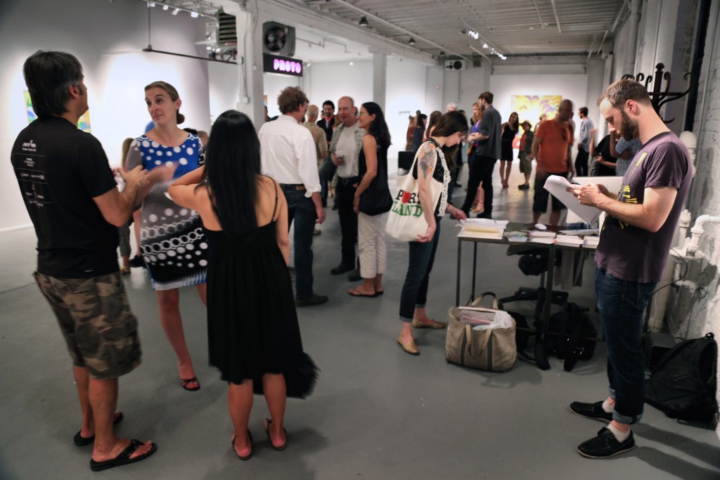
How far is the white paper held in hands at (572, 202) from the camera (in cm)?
241.0
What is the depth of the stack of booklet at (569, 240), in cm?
319.9
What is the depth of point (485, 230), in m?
3.455
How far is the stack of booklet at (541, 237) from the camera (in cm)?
327.5
